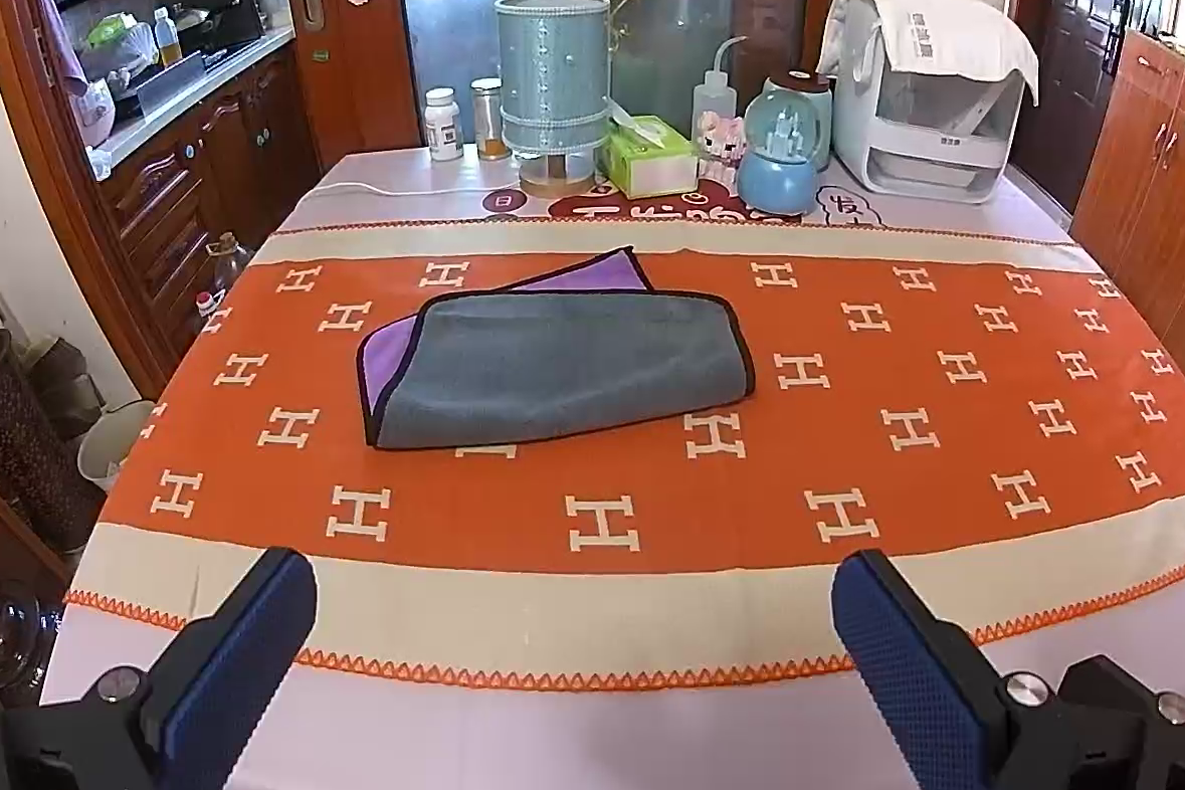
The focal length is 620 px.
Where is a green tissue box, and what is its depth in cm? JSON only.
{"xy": [649, 163], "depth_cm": 72.1}
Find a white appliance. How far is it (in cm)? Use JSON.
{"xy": [929, 101], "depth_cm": 66.8}
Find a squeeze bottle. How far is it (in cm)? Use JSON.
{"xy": [715, 95], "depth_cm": 76.9}
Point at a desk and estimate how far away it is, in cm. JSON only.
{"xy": [572, 764], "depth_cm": 29.7}
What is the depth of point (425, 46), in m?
0.834
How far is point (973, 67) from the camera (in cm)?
59.2
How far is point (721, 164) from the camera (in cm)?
78.2
